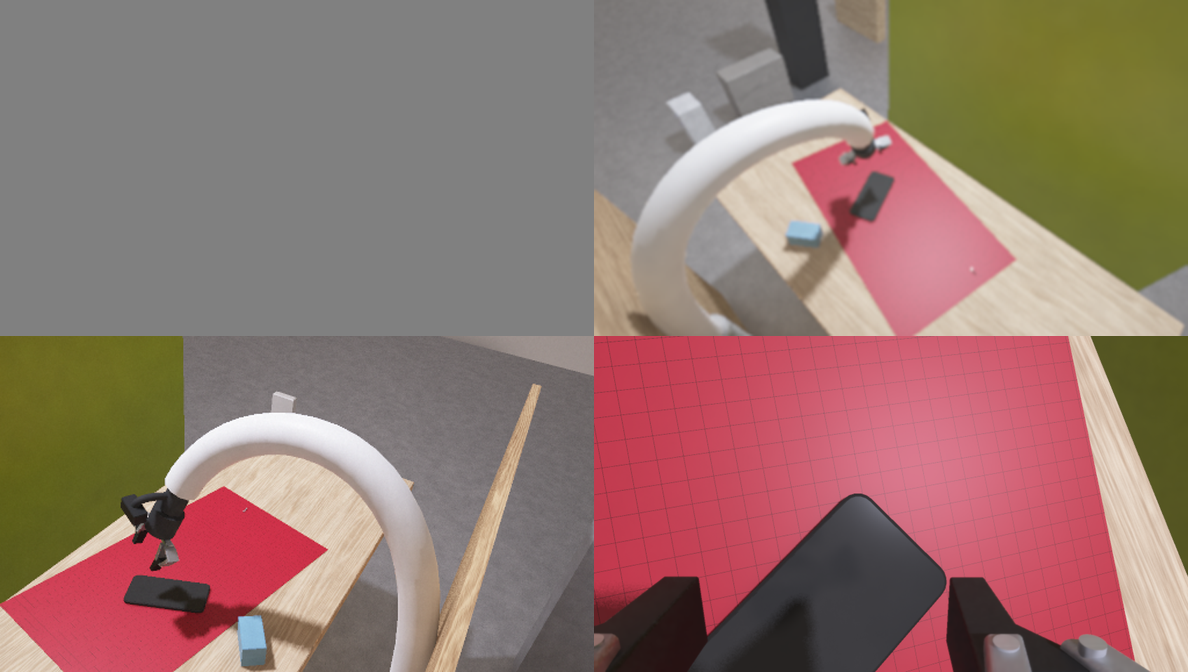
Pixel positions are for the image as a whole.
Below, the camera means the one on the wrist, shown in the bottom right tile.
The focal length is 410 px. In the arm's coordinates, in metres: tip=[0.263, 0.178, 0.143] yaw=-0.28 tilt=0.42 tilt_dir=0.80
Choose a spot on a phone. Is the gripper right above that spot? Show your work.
Phone: pixel (830, 600)
Spot straight below the gripper: (811, 568)
Gap right in the image ≈ 0.011 m
Gap up in the image ≈ -0.017 m
Image right, in the arm's axes = (cos(yaw), sin(yaw)) = (cos(-0.28), sin(-0.28)) = (0.961, -0.276)
Image up, in the arm's axes = (-sin(yaw), cos(yaw)) = (0.276, 0.961)
Move = gap right × image right + gap up × image up = 0.011 × (0.961, -0.276) + (-0.017) × (0.276, 0.961) = (0.006, -0.019) m
Target = tip + move = (0.263, 0.178) + (0.006, -0.019) = (0.269, 0.159) m
Length of the move = √(0.006² + (-0.019)²) = 0.01992 m
Lined up (within 0.02 m)? 0.01992 < 0.02, so yes
